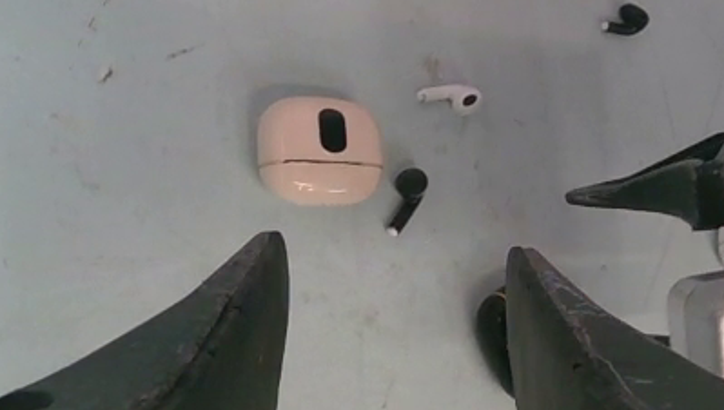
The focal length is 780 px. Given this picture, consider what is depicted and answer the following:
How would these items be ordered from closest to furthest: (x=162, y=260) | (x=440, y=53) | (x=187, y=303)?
1. (x=187, y=303)
2. (x=162, y=260)
3. (x=440, y=53)

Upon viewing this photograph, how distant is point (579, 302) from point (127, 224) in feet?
0.725

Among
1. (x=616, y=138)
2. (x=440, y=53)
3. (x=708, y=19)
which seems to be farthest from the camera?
(x=708, y=19)

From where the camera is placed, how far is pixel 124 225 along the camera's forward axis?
0.298 meters

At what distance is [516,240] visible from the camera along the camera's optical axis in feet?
1.259

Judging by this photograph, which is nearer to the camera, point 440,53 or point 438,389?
point 438,389

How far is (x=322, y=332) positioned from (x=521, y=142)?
0.147 meters

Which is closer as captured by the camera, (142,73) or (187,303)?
(187,303)

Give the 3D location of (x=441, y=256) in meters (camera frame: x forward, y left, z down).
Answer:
(0.362, -0.037, 0.024)

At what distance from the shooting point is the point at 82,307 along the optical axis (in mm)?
286

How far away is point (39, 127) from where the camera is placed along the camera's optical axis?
0.950 feet

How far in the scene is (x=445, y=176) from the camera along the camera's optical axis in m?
0.371

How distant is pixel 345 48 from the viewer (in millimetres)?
356

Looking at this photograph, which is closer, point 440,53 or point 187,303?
point 187,303

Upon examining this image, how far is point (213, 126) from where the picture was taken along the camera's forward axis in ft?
1.052

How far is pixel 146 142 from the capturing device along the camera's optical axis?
12.08 inches

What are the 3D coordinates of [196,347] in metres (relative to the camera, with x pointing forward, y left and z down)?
(0.098, 0.020, 0.017)

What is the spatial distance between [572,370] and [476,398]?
280 millimetres

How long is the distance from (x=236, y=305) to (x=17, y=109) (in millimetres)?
208

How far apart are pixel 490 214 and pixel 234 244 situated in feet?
0.426

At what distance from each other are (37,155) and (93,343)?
71mm

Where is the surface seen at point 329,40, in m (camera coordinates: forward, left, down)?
(0.353, 0.015, -0.075)

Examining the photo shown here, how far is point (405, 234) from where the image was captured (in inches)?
13.98
